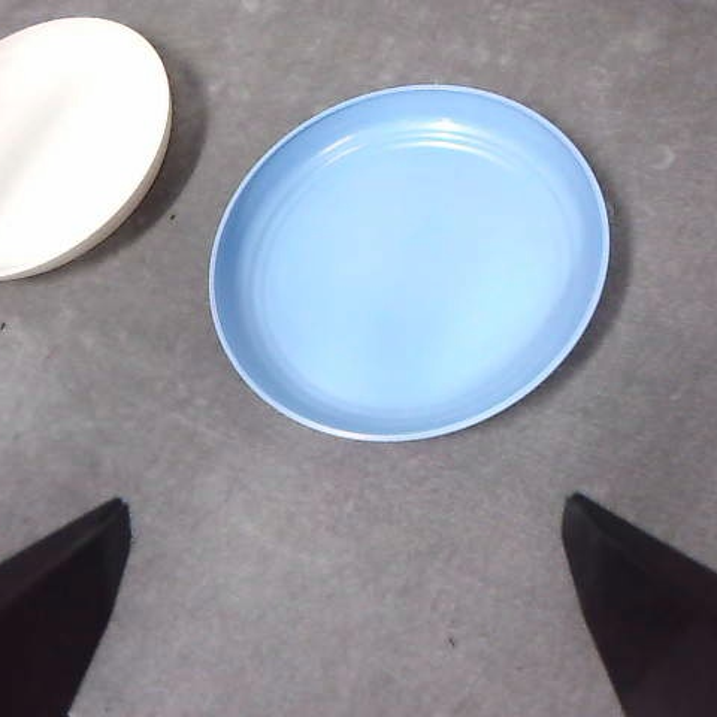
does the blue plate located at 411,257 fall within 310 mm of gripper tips yes
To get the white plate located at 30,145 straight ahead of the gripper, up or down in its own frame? up
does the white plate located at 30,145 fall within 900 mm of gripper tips yes
